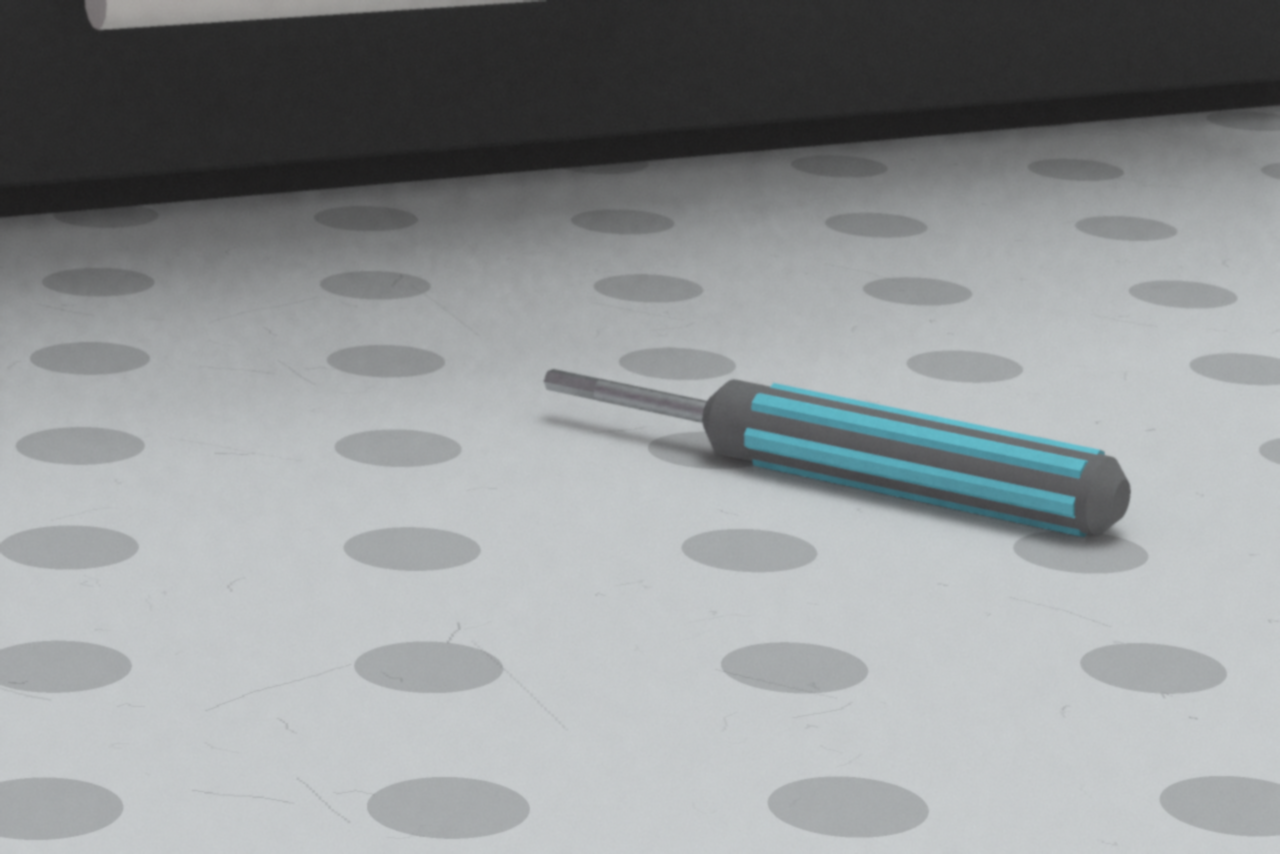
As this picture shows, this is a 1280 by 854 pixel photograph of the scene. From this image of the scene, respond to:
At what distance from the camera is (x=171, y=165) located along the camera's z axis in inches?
31.23

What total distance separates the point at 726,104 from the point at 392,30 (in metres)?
0.080

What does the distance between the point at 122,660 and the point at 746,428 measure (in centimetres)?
13.0

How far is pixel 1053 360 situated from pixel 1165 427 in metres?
0.042

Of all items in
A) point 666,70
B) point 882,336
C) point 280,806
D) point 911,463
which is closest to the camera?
point 280,806

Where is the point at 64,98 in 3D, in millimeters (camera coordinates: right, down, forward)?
(-110, -63, 779)

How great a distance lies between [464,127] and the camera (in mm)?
822

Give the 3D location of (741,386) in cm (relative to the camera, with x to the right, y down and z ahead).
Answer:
(1.6, -0.6, 65.3)

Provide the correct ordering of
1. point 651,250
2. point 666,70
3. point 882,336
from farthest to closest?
1. point 666,70
2. point 651,250
3. point 882,336

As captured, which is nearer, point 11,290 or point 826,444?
point 826,444

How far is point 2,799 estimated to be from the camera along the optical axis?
0.509 meters

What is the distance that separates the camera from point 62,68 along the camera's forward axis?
77.7 cm

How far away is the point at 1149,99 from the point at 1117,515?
1.021ft

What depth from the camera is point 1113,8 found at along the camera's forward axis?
0.892 metres

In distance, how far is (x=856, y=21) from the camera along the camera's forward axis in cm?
86.1

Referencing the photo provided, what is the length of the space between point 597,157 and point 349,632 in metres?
0.295

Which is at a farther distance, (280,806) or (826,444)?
(826,444)

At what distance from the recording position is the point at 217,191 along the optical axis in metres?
0.813

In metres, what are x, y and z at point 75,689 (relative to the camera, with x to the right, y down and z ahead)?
(-0.076, 0.035, 0.547)

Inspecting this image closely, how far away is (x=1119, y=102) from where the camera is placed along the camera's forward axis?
3.002 feet

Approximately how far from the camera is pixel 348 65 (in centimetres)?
80.6

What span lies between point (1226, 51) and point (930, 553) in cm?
32.4
